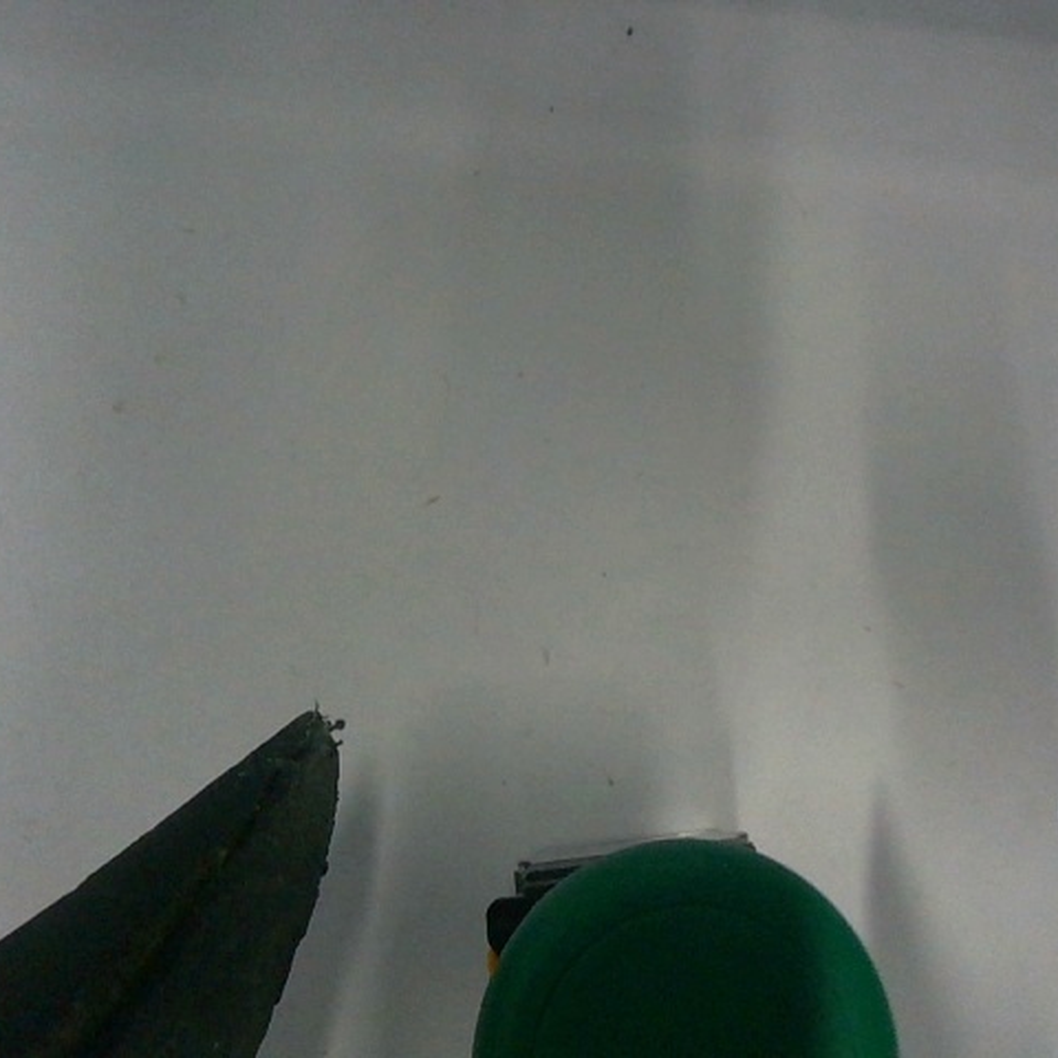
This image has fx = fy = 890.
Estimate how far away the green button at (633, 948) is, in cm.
8.2
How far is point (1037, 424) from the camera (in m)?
0.184
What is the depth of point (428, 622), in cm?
16.1
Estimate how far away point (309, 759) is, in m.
0.091
